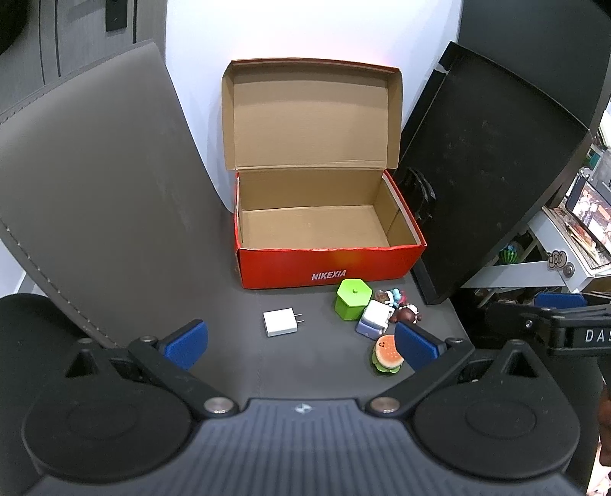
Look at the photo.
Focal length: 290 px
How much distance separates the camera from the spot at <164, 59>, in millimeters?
384 millimeters.
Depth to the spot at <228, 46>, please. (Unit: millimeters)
395 millimeters.
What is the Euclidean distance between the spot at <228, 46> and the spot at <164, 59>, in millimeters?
121 millimeters.
